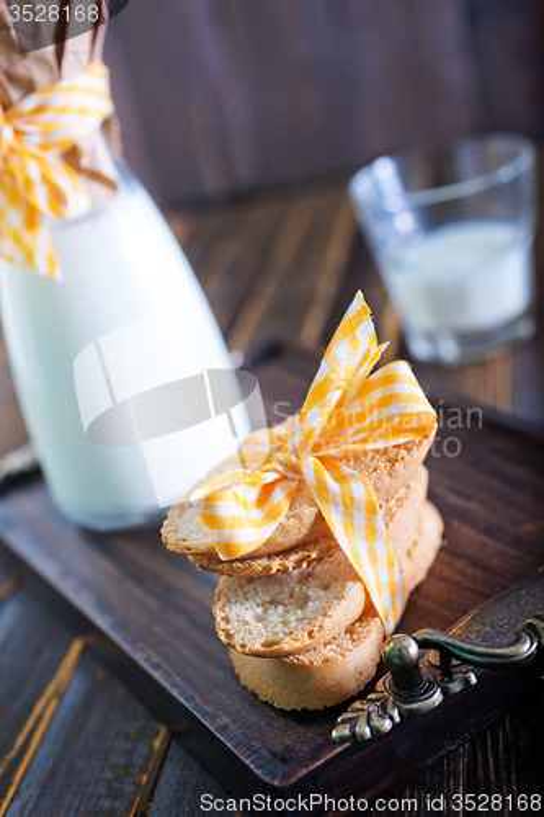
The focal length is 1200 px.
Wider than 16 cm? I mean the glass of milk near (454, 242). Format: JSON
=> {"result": false}
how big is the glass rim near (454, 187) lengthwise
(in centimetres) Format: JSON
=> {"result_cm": 8.5}
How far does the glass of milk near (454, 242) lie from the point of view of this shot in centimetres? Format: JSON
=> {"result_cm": 54.6}
